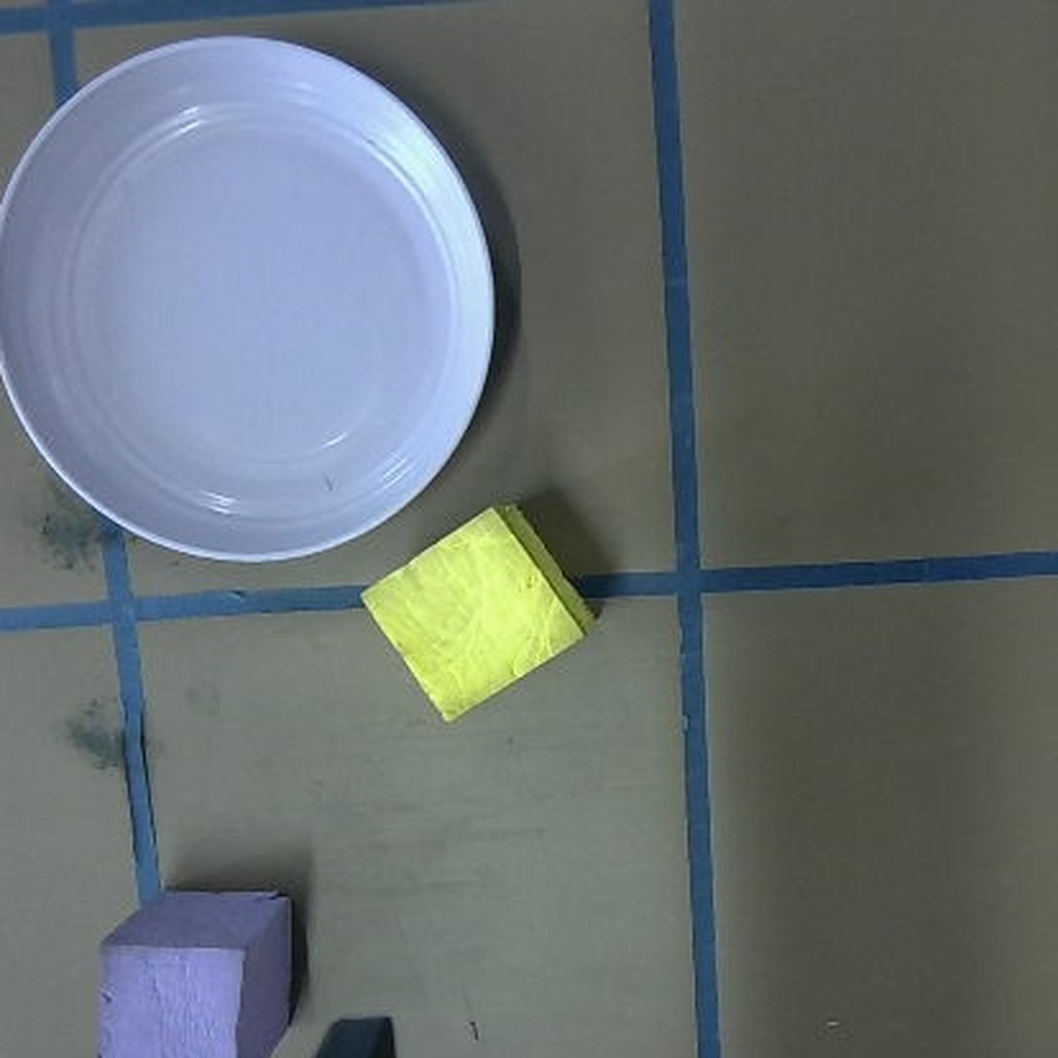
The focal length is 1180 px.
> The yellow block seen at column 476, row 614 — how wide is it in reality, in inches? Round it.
3 inches
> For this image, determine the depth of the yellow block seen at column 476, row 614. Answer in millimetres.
439 millimetres
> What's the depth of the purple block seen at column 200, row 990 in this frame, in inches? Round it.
18 inches
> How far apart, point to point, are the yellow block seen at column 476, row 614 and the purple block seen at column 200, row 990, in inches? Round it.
7 inches
